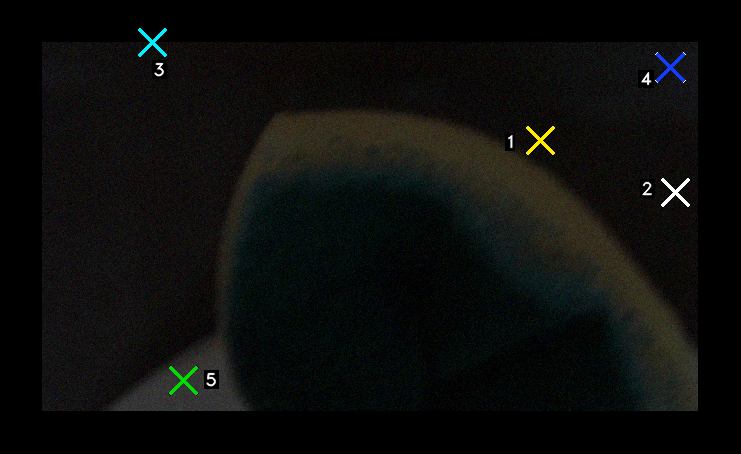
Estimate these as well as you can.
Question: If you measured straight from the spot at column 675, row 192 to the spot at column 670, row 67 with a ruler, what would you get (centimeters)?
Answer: 3.5 centimetres

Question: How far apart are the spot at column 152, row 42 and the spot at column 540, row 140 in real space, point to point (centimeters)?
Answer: 9.1 centimetres

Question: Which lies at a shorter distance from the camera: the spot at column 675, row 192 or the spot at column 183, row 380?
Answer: The spot at column 183, row 380

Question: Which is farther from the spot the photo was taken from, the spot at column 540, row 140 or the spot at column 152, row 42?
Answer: The spot at column 540, row 140

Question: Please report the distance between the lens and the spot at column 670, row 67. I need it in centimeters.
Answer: 13.1 centimetres

